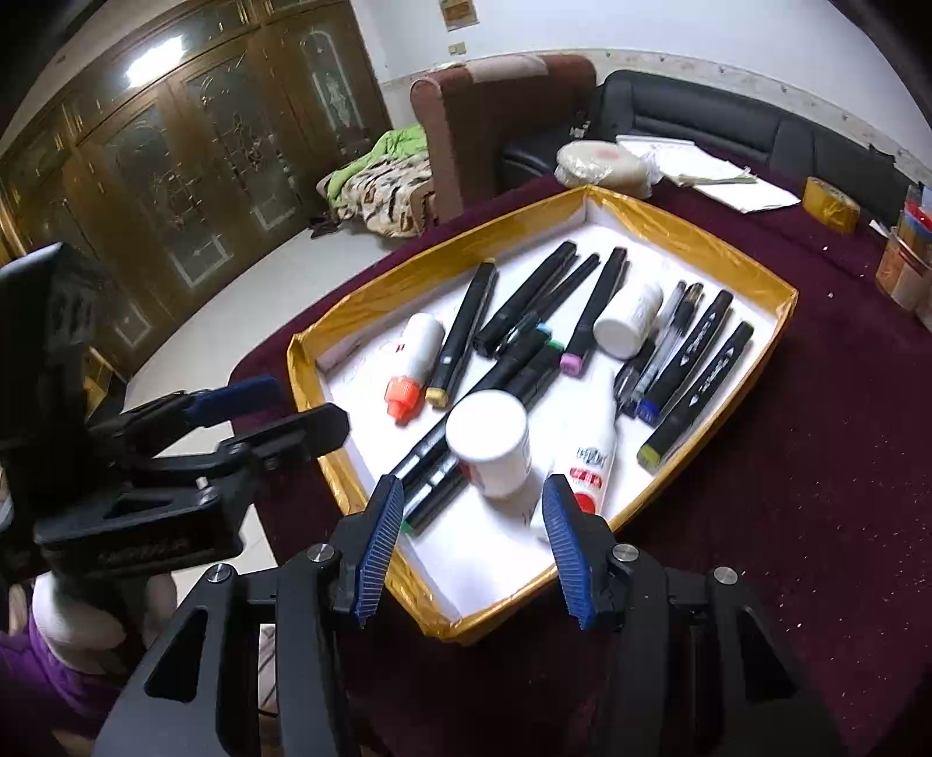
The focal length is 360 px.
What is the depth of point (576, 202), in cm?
30.4
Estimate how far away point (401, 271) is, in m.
0.260
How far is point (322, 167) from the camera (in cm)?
231.6
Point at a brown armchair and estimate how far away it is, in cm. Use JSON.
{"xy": [495, 105], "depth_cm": 102.3}
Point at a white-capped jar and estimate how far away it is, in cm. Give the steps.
Pixel: (489, 448)
Edges: (449, 448), (529, 443)
Size in pixels = √((529 − 449)² + (448 − 443)²) = 80 px
Physical size ≈ 3.2 cm
Distance from the camera = focal length × physical size / size in pixels = 360 × 3.2 / 80 = 14.4 cm
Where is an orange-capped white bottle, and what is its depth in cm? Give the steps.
Pixel: (417, 349)
Edges: (397, 425), (428, 313)
Size in pixels = √((428 − 397)² + (425 − 313)²) = 116 px
Physical size ≈ 7.6 cm
Distance from the camera = focal length × physical size / size in pixels = 360 × 7.6 / 116 = 23.6 cm
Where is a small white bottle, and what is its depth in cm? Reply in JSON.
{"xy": [629, 321], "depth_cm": 19.5}
